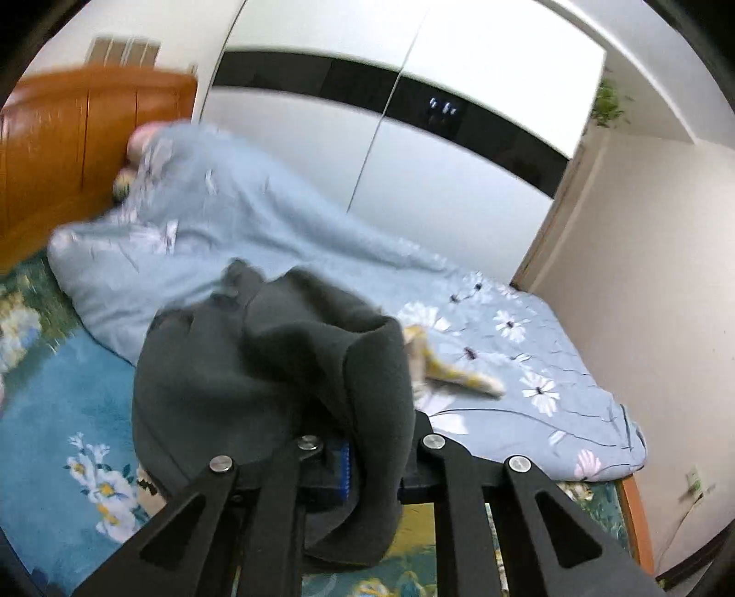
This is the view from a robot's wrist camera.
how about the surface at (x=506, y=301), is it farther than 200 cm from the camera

no

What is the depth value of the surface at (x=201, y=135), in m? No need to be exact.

~0.63 m

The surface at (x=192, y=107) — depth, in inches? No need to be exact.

~35 in

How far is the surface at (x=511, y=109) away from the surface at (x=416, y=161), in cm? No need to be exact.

~57 cm

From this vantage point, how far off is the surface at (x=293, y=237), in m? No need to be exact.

~0.75 m

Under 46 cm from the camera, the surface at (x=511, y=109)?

no

